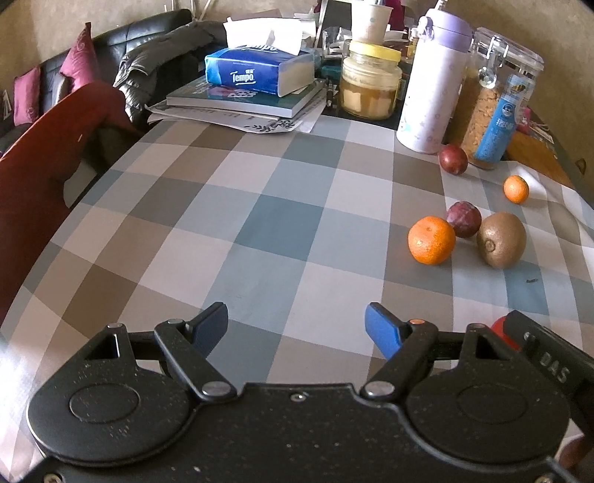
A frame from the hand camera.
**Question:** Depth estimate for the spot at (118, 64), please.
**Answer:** Roughly 119.3 cm.

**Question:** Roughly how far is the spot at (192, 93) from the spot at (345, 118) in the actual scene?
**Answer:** approx 26.0 cm

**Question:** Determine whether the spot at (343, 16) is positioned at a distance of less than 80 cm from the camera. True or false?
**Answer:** True.

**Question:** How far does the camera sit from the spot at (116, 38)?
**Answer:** The camera is 110.0 cm from the spot at (116, 38).

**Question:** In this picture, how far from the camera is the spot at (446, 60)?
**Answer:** Somewhere near 22.9 cm.

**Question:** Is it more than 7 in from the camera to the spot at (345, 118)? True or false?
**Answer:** True.

